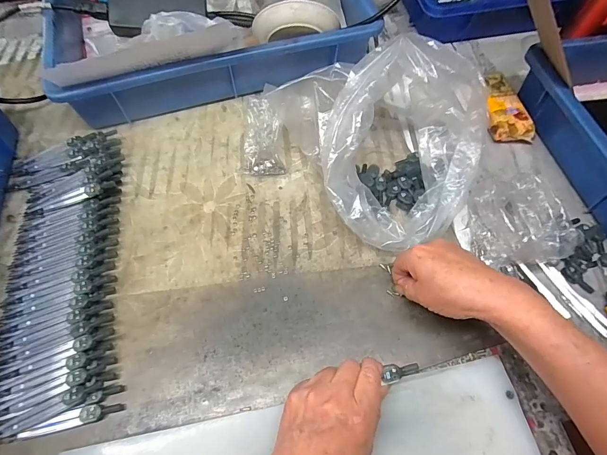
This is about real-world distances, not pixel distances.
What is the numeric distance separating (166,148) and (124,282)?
0.185 metres

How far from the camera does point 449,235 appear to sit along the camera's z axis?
1.348ft

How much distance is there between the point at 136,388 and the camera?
33.6 centimetres

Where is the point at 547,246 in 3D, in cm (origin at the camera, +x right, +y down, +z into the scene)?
(26.0, 2.0, 38.0)

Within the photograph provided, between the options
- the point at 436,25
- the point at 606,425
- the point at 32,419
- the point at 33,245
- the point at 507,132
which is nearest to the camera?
the point at 606,425

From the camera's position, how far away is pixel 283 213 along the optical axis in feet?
1.407

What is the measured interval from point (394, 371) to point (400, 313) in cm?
7.2

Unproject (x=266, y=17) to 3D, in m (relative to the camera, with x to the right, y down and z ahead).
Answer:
(-0.046, -0.262, 0.443)

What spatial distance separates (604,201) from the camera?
397 mm

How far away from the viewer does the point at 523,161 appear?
464mm

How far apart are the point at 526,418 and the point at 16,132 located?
2.179 ft

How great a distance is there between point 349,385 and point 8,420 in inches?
11.92

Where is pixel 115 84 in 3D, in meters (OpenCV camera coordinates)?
(-0.222, -0.170, 0.422)

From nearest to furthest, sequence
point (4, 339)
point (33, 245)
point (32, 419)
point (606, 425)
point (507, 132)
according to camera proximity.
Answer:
point (606, 425), point (32, 419), point (4, 339), point (33, 245), point (507, 132)

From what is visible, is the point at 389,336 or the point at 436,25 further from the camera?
the point at 436,25

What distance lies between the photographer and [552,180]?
1.480 feet

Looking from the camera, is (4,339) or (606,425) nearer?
(606,425)

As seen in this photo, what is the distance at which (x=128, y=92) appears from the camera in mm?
456

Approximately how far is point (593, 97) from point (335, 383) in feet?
1.793

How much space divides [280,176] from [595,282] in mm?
371

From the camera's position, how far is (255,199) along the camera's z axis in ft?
1.437

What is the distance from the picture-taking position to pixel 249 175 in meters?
0.453
